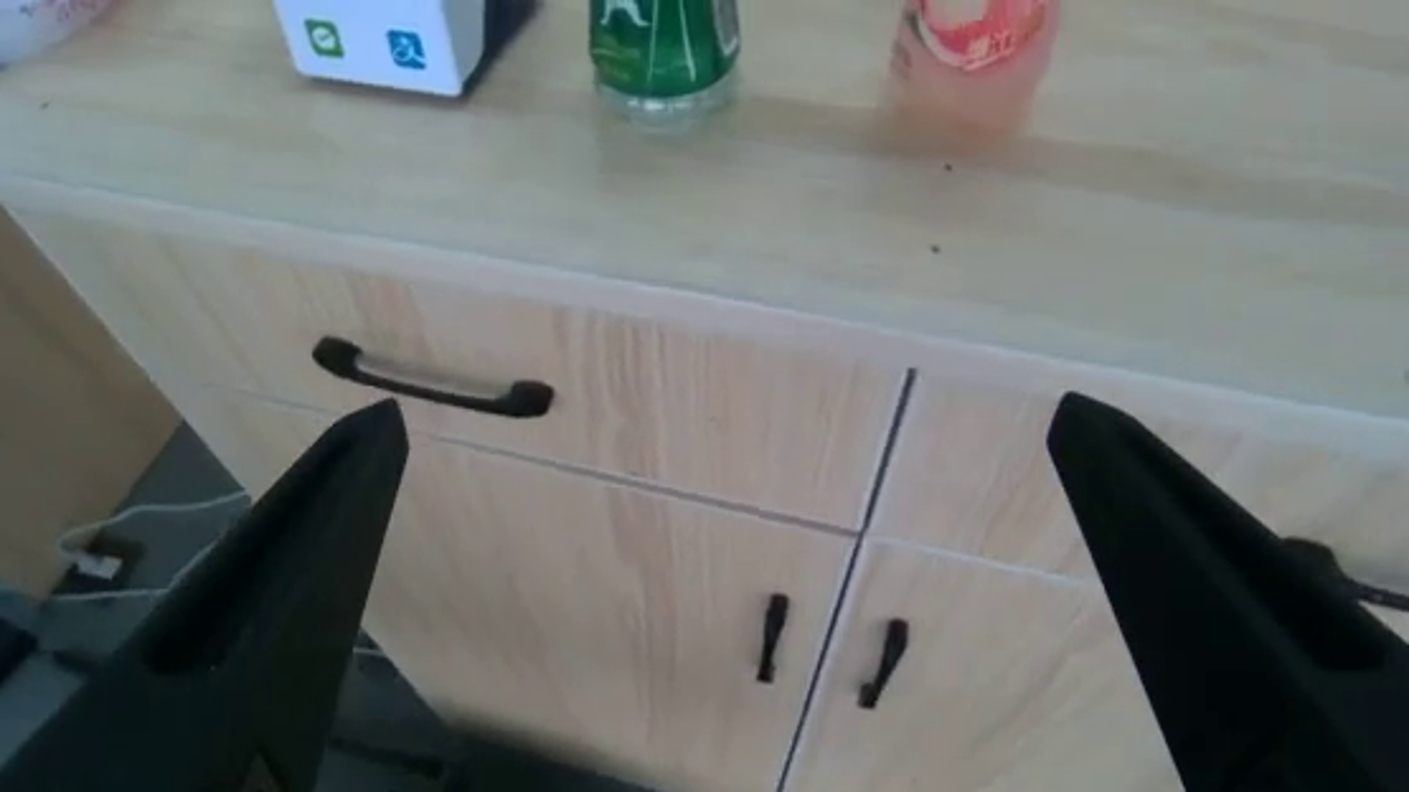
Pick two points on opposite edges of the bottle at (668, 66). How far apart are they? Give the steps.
Real size ≈ 7.0 cm
Edges: (595, 66), (734, 66)
Apparent size = 734 − 595 = 139 px
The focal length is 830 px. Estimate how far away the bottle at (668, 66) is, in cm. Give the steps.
Depth = focal length × real size ÷ apparent size = 830 × 7.0 ÷ 139 = 41.8 cm
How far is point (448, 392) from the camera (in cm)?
47.8
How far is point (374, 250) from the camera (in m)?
0.396
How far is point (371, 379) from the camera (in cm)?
47.8
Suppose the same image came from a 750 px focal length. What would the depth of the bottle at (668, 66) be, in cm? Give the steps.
Depth = focal length × real size ÷ apparent size = 750 × 7.0 ÷ 139 = 37.8 cm
